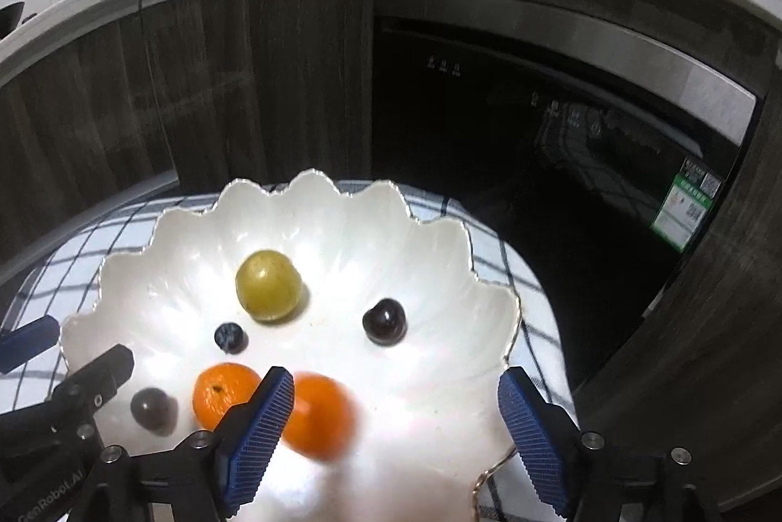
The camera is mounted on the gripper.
Q1. If the arm adds an item to the left end of the row formed by the green-yellow fruit @ x=267, y=282 and the dark berry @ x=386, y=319, which one does it go next to, the green-yellow fruit @ x=267, y=282 or the dark berry?
A1. the green-yellow fruit

Q2. If the column index for the dark berry were accidentally copied from the green-yellow fruit @ x=267, y=282, would it be too large or too small, with columns numbered left to right?
A2. too small

